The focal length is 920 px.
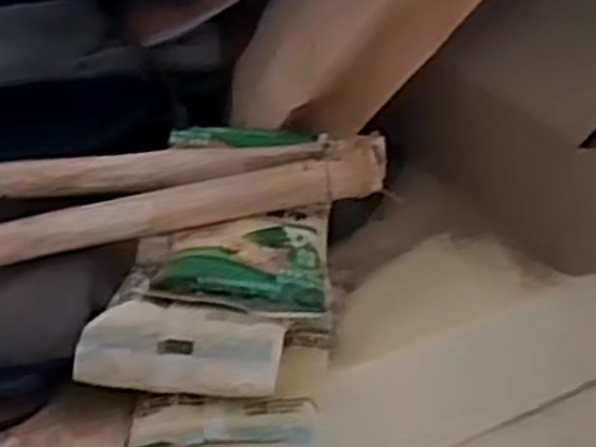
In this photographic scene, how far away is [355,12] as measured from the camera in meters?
0.39

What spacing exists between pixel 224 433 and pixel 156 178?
0.12 meters

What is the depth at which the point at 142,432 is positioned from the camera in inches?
12.67

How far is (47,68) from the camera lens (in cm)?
41.0

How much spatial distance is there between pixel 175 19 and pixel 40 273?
0.18 metres

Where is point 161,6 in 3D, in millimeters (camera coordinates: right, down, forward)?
(-73, -115, 487)

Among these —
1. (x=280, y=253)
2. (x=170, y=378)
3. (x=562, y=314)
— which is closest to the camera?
(x=170, y=378)

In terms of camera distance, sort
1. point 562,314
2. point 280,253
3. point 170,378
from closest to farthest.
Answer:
point 170,378
point 280,253
point 562,314

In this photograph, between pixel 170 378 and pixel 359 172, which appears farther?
pixel 359 172

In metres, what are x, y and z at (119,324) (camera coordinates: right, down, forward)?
(-0.064, 0.036, 0.329)

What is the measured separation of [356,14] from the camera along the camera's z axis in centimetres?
39.4

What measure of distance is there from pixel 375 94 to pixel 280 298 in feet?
0.38

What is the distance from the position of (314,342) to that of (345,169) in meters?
0.07

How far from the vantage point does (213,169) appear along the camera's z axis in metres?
0.38

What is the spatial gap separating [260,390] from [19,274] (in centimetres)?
11.2

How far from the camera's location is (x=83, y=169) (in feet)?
1.28

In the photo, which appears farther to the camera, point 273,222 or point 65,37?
point 65,37

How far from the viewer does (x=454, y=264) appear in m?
0.41

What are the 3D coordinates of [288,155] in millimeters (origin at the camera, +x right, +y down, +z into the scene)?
(-4, -28, 373)

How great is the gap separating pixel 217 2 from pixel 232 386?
0.782 feet

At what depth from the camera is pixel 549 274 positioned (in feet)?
1.30

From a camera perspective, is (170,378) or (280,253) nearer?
(170,378)

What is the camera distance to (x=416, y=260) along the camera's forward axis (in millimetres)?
415
